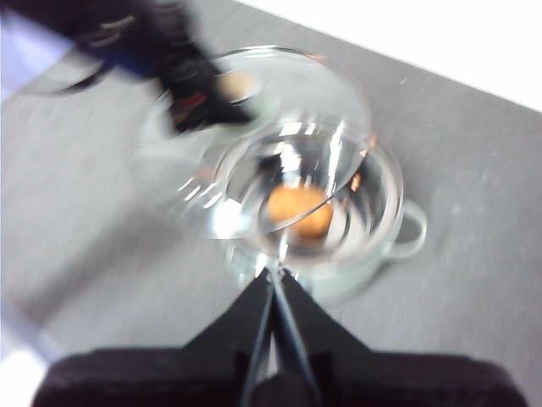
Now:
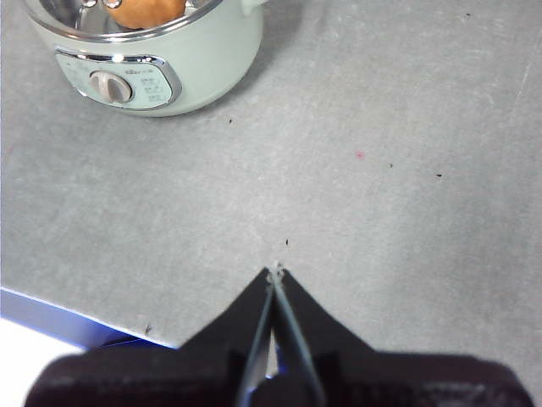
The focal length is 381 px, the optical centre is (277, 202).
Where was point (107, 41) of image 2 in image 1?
hidden
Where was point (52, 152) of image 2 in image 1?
[191, 302]
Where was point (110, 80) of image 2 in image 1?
hidden
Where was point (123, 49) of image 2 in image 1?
hidden
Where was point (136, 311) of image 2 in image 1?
out of view
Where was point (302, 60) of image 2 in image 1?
[417, 275]
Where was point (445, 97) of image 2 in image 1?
out of view
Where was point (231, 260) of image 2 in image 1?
out of view
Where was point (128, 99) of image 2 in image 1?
hidden
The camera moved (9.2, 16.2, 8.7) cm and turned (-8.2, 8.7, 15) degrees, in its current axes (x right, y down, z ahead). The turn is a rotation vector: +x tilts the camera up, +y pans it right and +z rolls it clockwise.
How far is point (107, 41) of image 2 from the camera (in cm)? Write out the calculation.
In image 1: hidden, so can't triangulate
Estimated depth ≈ 33.5 cm
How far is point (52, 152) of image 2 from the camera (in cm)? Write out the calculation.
In image 1: (191, 302)
Lens distortion: small
Without the rotation = (191, 302) rotated by (8.2, -8.7, -15) degrees = (155, 275)
Parallax in y = 275 - 152 = 123 px
Pixels from centre = 275 - 202 = 73 px
Depth = (focal length × move down - pixels from centre × move ahead) / parallax = (381 × 16.2 - 73 × 8.7) / 123 = (6172.2 - 635.1) / 123 = 5537.1 / 123 = 45.0 cm
